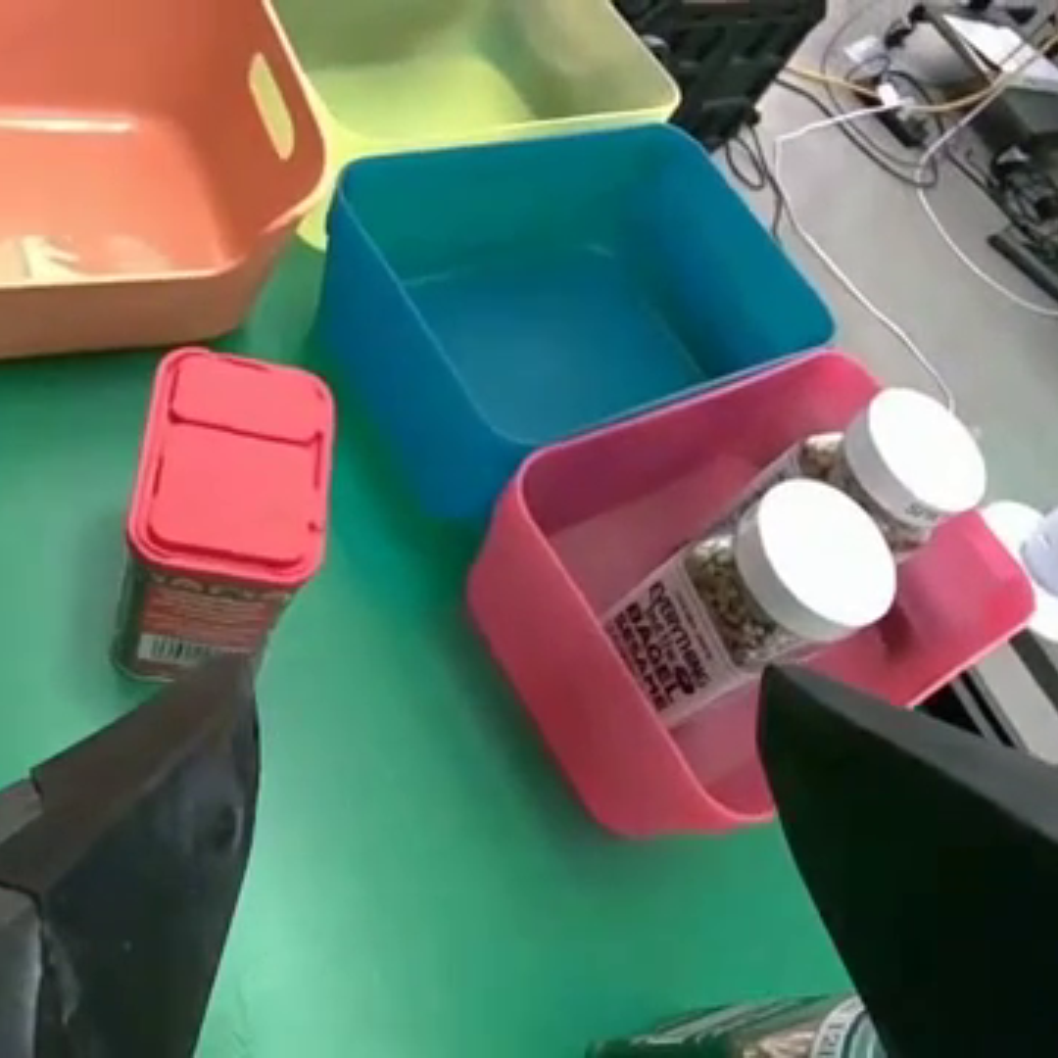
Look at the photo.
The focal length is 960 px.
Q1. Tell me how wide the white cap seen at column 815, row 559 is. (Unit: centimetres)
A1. 4.3

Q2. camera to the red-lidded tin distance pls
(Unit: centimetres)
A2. 23.3

